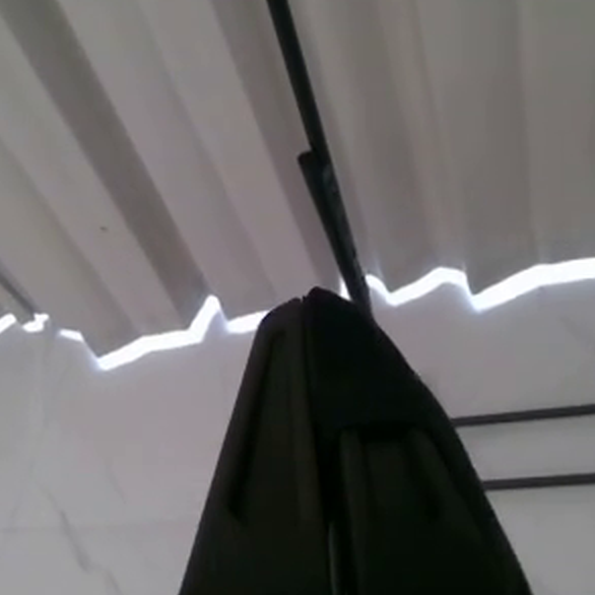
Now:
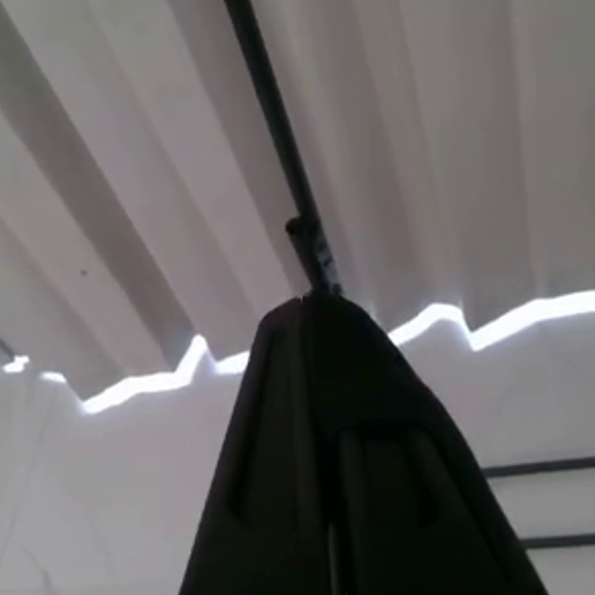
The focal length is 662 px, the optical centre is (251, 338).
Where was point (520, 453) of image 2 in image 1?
[517, 402]
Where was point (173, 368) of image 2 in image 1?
[186, 327]
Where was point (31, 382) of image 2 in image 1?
[49, 340]
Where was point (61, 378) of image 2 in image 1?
[79, 336]
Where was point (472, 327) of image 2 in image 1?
[474, 291]
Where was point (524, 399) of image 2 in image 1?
[523, 355]
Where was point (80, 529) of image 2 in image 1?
[96, 474]
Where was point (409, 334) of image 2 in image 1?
[413, 293]
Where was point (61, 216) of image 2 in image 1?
[86, 173]
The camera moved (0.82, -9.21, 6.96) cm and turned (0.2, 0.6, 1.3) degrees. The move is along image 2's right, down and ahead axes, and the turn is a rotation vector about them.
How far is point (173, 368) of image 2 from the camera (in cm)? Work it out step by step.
In image 1: (186, 327)
Lens distortion: small
With the camera's turn undone = (186, 327) rotated by (-0.2, -0.6, -1.3) degrees = (179, 331)
Disparity in y = 331 − 368 = -37 px
Pixels from centre = 331 − 338 = -7 px
Depth = (focal length × move down − pixels from centre × move ahead) / disparity = (662 × (-9.21) − (-7) × 6.96) / (-37) = (-6097.02 − (-48.72)) / (-37) = -6048.3 / (-37) = 163.5 cm
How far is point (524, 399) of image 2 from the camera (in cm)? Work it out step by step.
In image 1: (523, 355)
Lens distortion: small
With the camera's turn undone = (523, 355) rotated by (-0.2, -0.6, -1.3) degrees = (515, 351)
Disparity in y = 351 − 399 = -48 px
Pixels from centre = 351 − 338 = 13 px
Depth = (focal length × move down − pixels from centre × move ahead) / disparity = (662 × (-9.21) − 13 × 6.96) / (-48) = (-6097.02 − 90.48) / (-48) = -6187.5 / (-48) = 128.9 cm
